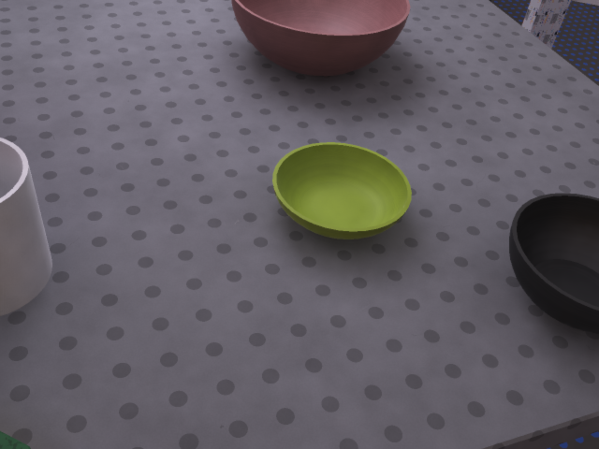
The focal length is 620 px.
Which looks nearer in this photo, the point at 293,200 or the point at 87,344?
the point at 87,344

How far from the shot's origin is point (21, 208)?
0.360 meters

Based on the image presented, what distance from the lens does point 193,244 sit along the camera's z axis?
45.1 centimetres

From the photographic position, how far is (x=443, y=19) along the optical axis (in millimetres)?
789

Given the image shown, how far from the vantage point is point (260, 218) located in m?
0.479

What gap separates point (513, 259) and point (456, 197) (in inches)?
4.44

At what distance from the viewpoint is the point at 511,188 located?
54.0 cm

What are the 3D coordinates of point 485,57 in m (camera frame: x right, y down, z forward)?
(0.216, -0.194, 0.721)

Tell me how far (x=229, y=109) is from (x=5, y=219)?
0.277m

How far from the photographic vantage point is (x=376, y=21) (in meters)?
0.688

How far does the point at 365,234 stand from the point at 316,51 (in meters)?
0.220

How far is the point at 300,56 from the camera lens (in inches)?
23.19

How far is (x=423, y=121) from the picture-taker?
1.988 feet

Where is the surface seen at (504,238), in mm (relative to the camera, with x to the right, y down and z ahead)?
(162, 11, 490)

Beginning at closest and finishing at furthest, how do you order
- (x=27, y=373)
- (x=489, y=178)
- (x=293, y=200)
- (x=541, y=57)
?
(x=27, y=373) → (x=293, y=200) → (x=489, y=178) → (x=541, y=57)

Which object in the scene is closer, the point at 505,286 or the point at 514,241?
the point at 514,241

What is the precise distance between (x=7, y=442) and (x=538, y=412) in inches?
11.70

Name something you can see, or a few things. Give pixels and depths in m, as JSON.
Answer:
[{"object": "bowl", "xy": [341, 190], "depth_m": 0.508}]
